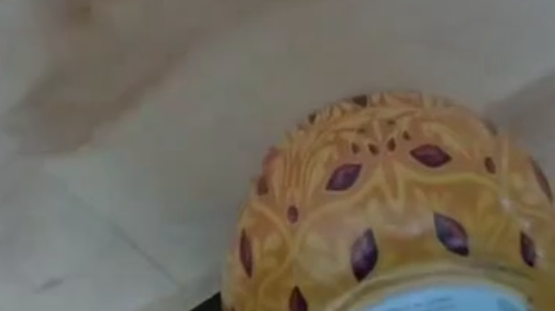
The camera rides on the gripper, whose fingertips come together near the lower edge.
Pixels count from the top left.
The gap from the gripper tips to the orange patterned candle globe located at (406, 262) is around 5 cm.
